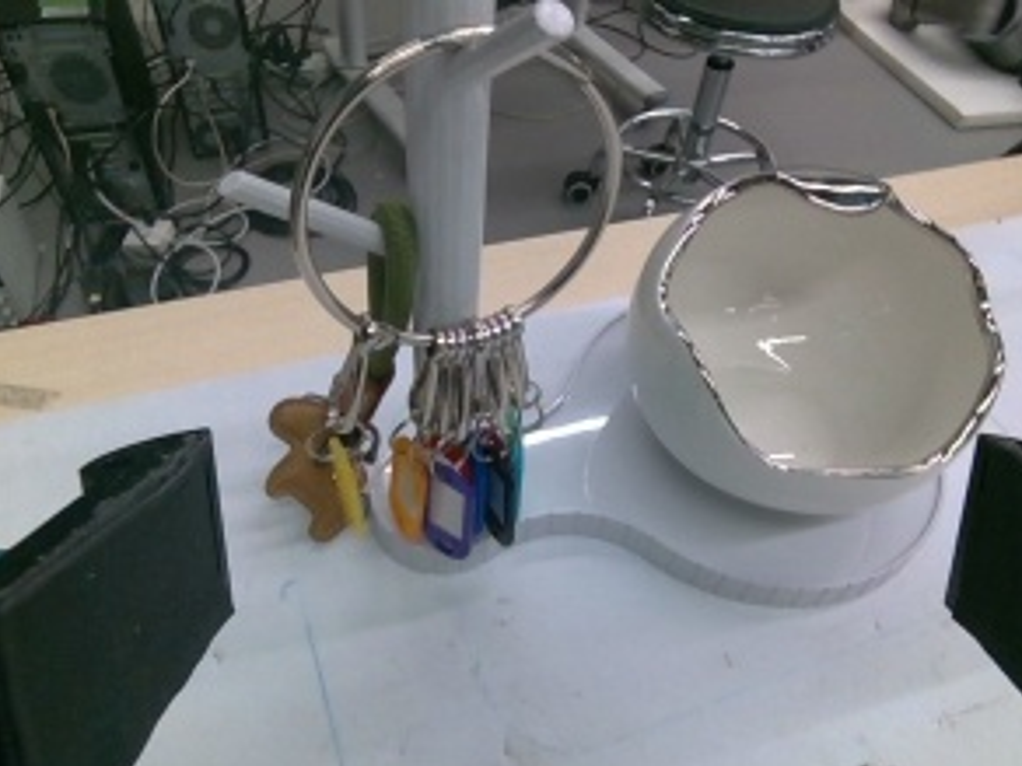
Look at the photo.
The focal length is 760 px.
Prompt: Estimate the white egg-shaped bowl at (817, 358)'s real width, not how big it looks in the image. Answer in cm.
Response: 13 cm

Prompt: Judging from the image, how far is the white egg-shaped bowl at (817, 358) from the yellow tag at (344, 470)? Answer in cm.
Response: 21 cm

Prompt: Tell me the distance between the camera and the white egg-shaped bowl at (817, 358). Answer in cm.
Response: 33 cm

